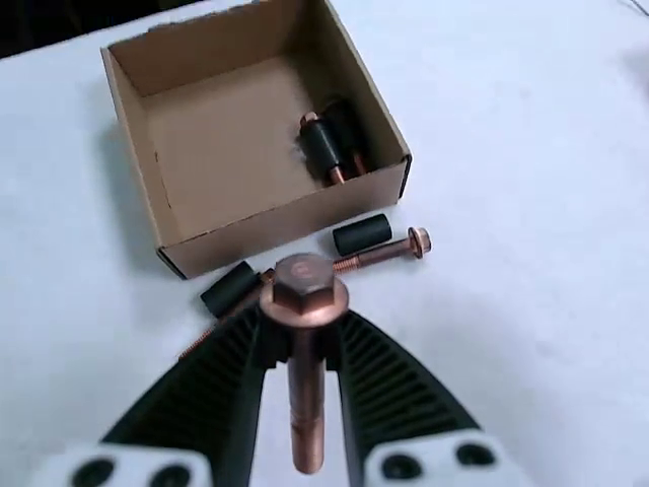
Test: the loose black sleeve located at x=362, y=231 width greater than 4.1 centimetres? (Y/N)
N
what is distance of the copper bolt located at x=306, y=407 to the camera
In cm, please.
Roughly 13.7 centimetres
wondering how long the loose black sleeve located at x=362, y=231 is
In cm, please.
Roughly 3.6 centimetres
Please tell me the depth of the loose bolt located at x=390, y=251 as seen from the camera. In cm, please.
Roughly 28.2 centimetres
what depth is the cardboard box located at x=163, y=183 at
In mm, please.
Roughly 316 millimetres
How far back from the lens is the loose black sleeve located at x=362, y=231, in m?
Roughly 0.282 metres
